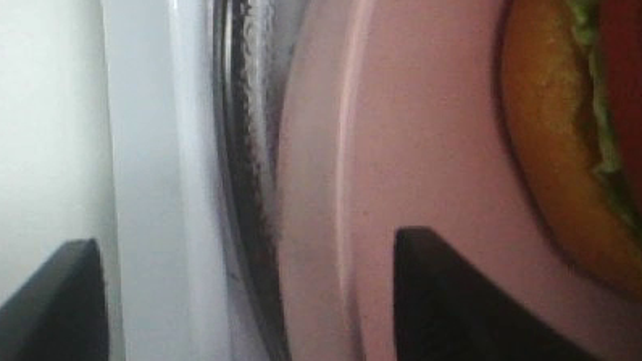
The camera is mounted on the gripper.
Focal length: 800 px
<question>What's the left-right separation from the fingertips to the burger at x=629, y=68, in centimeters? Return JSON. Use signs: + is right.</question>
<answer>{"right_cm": 7.9}</answer>
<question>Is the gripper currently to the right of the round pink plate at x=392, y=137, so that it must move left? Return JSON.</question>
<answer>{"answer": false}</answer>
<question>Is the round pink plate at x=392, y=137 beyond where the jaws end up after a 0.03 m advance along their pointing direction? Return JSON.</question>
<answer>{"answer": true}</answer>
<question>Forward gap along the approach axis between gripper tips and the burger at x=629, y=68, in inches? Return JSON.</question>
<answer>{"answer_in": 2.0}</answer>
